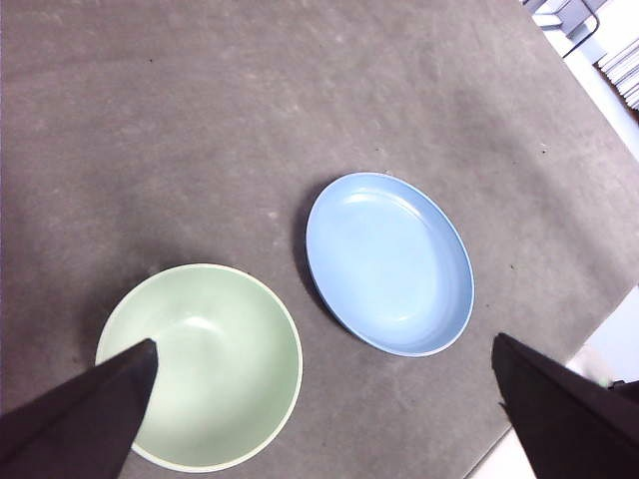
[request] which direction does the blue plate at (x=389, y=261) need to be dragged to reach the green bowl at (x=225, y=393), right or left?
A) left
B) right
[reply] A
[request] The green bowl at (x=225, y=393) stays where it is. Does the blue plate at (x=389, y=261) need to move up or down in the image to get there?
A) down
B) up
[reply] A
[request] If the gripper travels 200 millimeters the way it's pointing, do its fingertips pass the point level with the blue plate at (x=389, y=261)?
A) No
B) Yes
[reply] A
